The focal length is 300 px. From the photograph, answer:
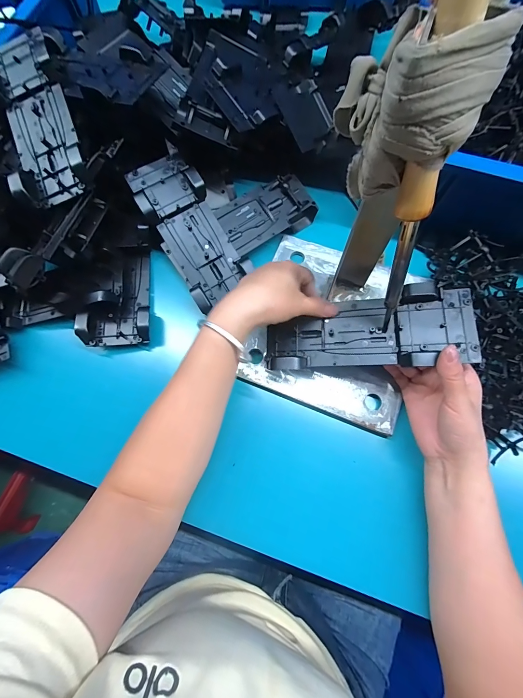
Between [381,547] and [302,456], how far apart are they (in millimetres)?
119

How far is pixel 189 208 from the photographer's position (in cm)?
36.3

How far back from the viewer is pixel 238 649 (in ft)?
0.68

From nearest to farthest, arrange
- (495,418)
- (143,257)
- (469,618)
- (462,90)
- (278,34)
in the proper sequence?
(462,90) → (469,618) → (495,418) → (143,257) → (278,34)

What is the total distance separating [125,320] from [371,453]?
329 millimetres

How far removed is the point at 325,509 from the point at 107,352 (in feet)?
1.05

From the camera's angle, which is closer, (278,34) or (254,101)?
(254,101)

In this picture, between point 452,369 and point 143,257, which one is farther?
point 143,257

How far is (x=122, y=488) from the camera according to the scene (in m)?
0.25

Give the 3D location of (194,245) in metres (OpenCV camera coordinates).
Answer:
(-0.081, -0.125, 0.362)

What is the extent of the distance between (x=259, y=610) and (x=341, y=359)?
0.28m

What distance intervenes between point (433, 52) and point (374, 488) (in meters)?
0.35

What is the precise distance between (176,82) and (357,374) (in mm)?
404

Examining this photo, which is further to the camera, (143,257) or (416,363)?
(143,257)

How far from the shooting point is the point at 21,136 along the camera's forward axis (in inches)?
12.68

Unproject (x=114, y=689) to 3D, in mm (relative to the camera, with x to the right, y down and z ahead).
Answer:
(-85, 197, 174)

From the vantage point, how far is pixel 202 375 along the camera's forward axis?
0.26 meters

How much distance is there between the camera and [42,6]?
14.54 inches

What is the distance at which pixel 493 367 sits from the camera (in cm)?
31.7

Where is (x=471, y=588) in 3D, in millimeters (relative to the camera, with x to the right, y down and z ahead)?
(166, 189, 238)

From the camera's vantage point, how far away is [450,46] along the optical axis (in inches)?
5.03

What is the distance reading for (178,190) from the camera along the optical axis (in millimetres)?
358

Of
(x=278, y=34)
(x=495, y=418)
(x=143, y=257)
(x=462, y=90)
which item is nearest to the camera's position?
(x=462, y=90)
